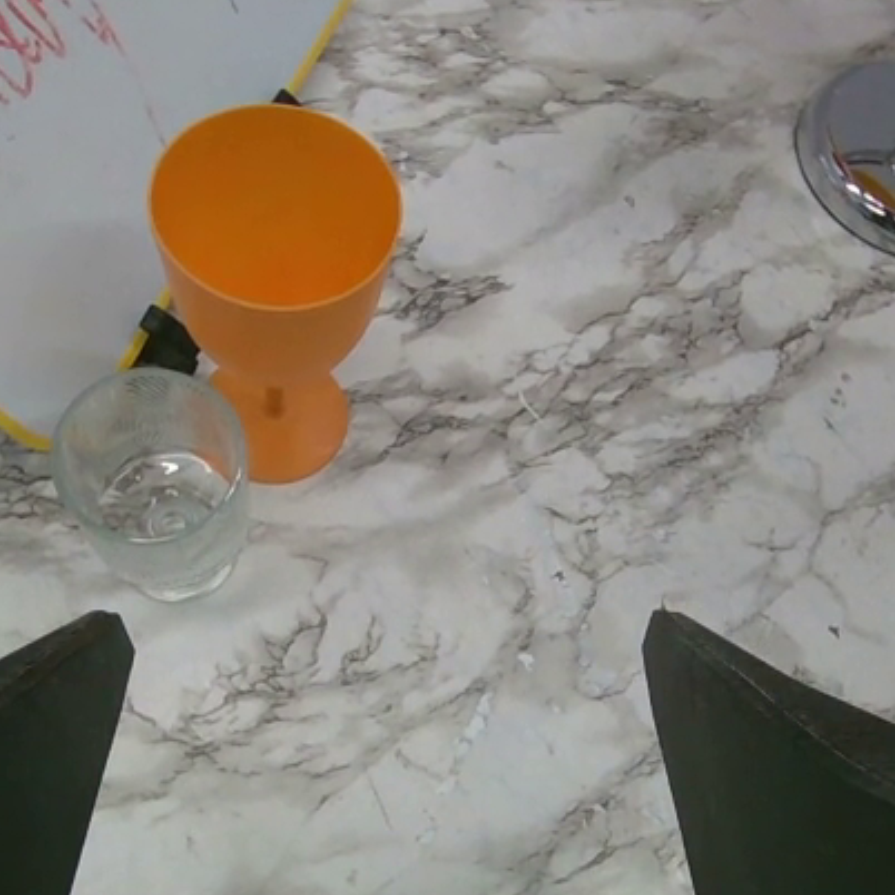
If the photo is revealed on screen with an upward wipe, which of the marble located at [386, 820] or the orange cup located at [277, 208] shows up first?
the marble

If you slide a card upward over the picture from the bottom, which of the orange cup located at [277, 208] or the marble located at [386, 820] disappears later?
the orange cup

